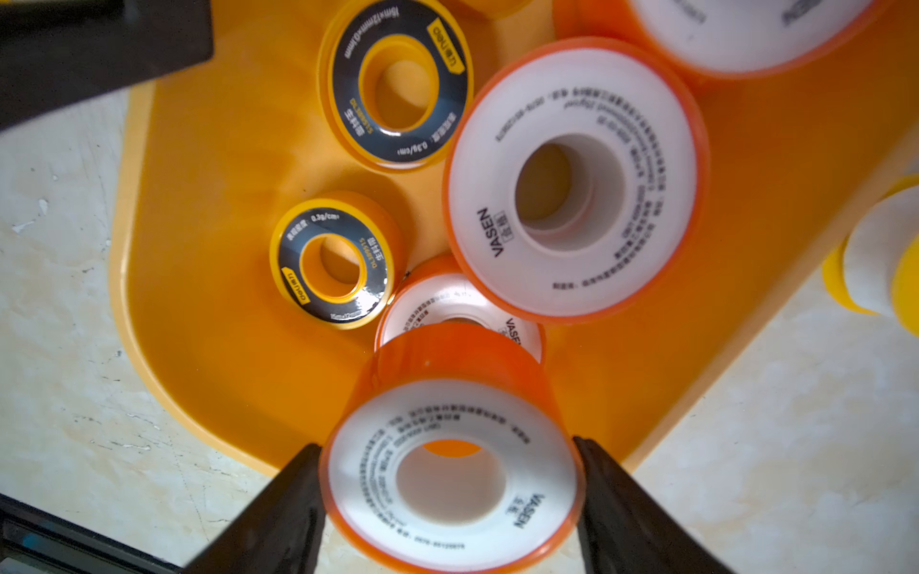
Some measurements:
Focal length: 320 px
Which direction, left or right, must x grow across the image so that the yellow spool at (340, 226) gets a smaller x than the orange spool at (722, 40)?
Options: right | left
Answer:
right
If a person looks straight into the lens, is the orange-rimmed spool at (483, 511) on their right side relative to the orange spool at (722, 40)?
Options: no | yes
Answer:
yes
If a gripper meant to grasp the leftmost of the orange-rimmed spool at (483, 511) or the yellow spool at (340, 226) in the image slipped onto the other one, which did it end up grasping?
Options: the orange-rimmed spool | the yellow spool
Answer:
the orange-rimmed spool
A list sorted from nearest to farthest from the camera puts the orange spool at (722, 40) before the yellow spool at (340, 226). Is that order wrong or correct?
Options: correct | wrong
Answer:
correct
